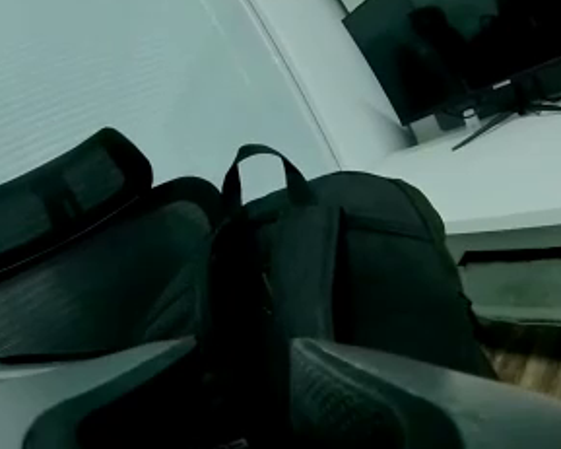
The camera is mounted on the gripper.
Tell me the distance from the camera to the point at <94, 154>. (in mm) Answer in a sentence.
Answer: From the look of it, the point at <94, 154> is 437 mm from the camera.
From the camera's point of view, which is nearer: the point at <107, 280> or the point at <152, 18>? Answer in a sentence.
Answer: Of the point at <107, 280> and the point at <152, 18>, the lower depth value goes to the point at <107, 280>.
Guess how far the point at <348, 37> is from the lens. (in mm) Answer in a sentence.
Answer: The point at <348, 37> appears at a camera distance of 1145 mm.
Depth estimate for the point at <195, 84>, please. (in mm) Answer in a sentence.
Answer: From the lens, the point at <195, 84> is about 764 mm away.
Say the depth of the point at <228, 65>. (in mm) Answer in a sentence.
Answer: Relative to the camera, the point at <228, 65> sits at a depth of 831 mm.
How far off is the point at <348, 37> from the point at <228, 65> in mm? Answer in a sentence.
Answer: Measured in 3D, the distance from the point at <228, 65> to the point at <348, 37> is 646 mm.
